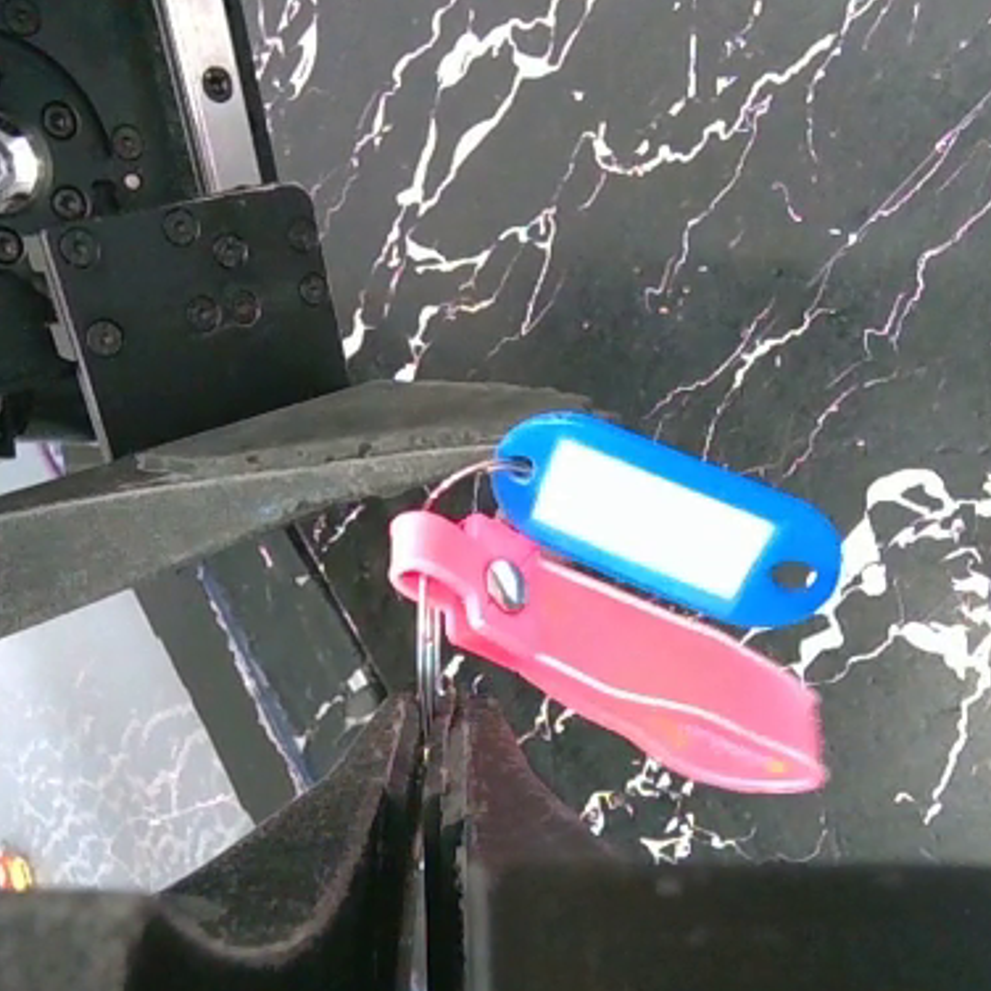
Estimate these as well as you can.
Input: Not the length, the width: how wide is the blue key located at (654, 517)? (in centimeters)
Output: 2.0
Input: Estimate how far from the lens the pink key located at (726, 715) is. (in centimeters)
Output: 15.6
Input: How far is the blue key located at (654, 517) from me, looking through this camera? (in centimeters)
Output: 14.3
